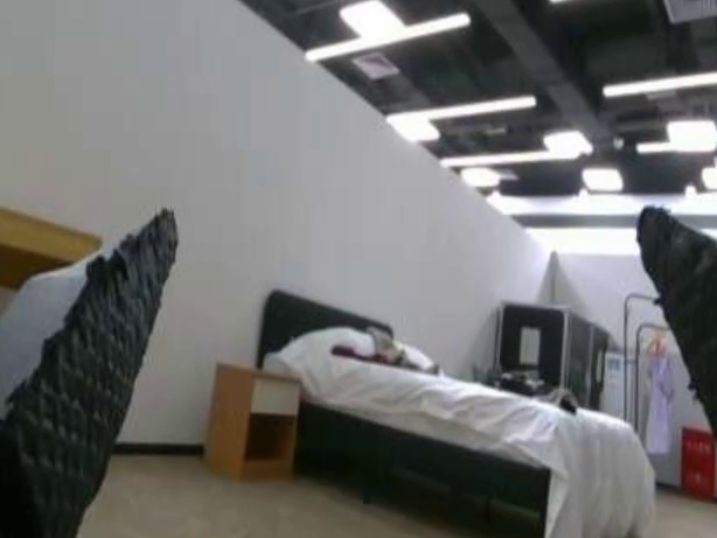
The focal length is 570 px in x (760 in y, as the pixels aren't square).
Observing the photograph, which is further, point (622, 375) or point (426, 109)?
point (426, 109)

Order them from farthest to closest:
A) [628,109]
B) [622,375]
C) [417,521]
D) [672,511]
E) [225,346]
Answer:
[628,109], [622,375], [672,511], [225,346], [417,521]

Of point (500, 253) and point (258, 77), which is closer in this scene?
point (258, 77)

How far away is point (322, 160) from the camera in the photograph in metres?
4.087

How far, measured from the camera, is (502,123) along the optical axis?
8.119m

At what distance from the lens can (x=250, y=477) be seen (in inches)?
118.48

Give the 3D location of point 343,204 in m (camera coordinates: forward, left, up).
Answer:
(4.275, 0.106, 0.372)

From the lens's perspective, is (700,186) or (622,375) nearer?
(622,375)

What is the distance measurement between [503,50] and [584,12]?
1.156 m

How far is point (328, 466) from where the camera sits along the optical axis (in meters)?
3.588

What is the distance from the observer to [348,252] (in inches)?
169.72

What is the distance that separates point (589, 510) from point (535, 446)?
1.276ft

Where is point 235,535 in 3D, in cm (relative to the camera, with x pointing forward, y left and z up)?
(213.4, 45.2, -73.1)

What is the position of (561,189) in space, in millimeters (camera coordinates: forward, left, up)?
(8498, -3055, 913)

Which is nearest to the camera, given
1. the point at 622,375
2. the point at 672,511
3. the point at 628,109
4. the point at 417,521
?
the point at 417,521

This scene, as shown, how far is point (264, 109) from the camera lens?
12.015 ft

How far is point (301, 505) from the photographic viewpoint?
107.44 inches

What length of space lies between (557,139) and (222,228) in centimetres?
622.4

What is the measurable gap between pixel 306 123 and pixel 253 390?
157.3 centimetres

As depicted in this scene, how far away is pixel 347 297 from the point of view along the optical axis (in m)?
4.289

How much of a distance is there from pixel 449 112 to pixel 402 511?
5676 millimetres

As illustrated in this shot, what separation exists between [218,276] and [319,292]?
863 mm

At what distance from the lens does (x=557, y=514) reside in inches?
93.02
